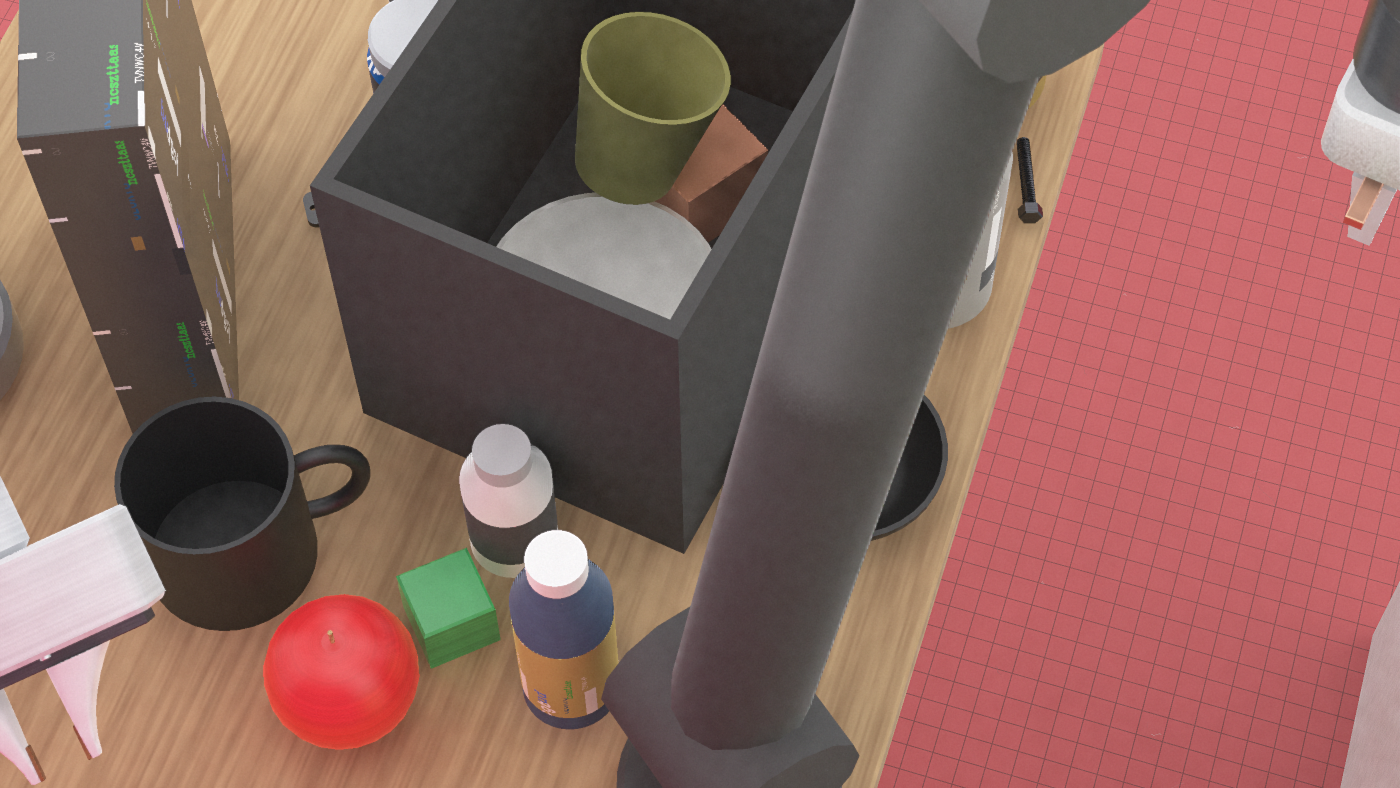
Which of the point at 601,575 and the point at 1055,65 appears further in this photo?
the point at 601,575

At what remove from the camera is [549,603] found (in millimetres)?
1261

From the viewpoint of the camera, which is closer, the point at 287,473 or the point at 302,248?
the point at 287,473

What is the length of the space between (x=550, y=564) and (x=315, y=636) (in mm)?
143

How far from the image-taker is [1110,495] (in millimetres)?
2204

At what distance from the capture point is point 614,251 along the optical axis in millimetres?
1499

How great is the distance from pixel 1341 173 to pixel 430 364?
4.084ft

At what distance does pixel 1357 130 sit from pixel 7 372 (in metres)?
0.75

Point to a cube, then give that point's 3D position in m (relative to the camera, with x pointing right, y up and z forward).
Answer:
(448, 608), at (-0.130, -0.111, 1.356)

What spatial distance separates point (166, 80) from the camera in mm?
1309

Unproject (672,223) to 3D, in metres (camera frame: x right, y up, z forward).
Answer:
(-0.015, 0.096, 1.479)

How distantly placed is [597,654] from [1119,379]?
105.5 cm

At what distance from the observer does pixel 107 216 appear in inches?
50.21

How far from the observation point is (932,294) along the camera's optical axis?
94.2 cm

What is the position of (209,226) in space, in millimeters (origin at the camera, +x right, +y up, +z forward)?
(-265, 90, 1417)

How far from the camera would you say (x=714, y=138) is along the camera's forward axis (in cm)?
148.5

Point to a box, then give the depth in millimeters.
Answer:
(135, 189), 1259 millimeters

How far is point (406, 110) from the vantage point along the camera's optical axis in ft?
4.35
